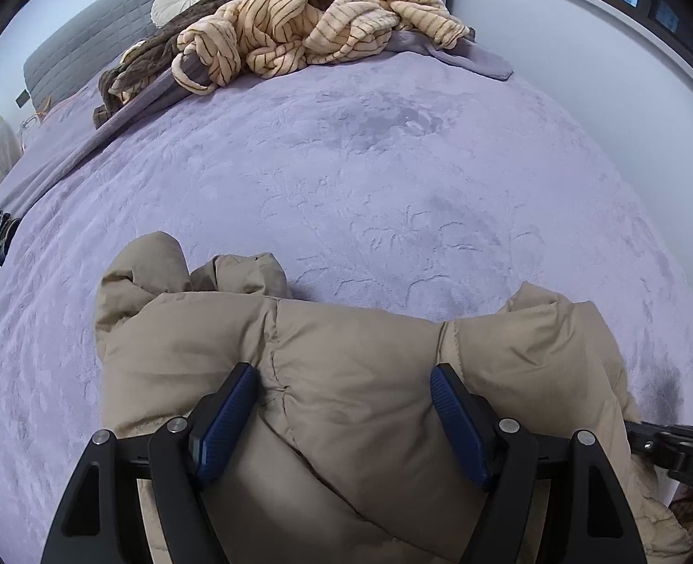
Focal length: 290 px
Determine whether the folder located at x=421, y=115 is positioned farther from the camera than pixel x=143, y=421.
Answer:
no folder visible
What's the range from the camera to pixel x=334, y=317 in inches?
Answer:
~5.1 in
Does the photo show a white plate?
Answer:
no
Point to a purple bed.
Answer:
x=365, y=169
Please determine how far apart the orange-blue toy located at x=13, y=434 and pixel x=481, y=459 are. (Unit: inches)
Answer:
no orange-blue toy visible
